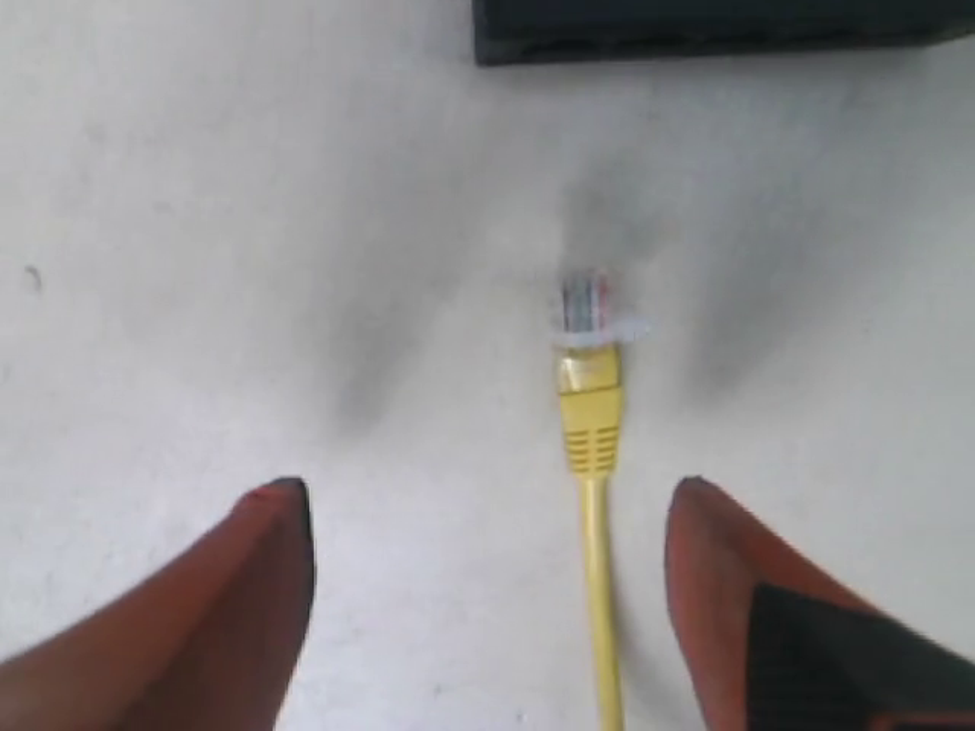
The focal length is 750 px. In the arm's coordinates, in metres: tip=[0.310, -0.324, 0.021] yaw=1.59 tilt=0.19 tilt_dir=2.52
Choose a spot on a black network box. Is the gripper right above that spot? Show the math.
Black network box: at (515, 31)
Going straight down, the gripper lands at: (478, 470)
Error right in the picture ≈ 0.003 m
Error up in the picture ≈ 0.076 m
Picture right, in the arm's axes = (cos(yaw), sin(yaw)) = (cos(1.59), sin(1.59)) = (-0.019, 1.000)
Picture up, in the arm's axes = (-sin(yaw), cos(yaw)) = (-1.000, -0.019)
Move = error right × picture right + error up × picture up = 0.003 × (-0.019, 1.000) + 0.076 × (-1.000, -0.019) = (-0.076, 0.002) m
Target = tip + move = (0.310, -0.324) + (-0.076, 0.002) = (0.234, -0.322) m
Length of the move = √((-0.076)² + 0.002²) = 0.076 m
Lined up (within 0.02 m)? 0.076 ≥ 0.02, so no
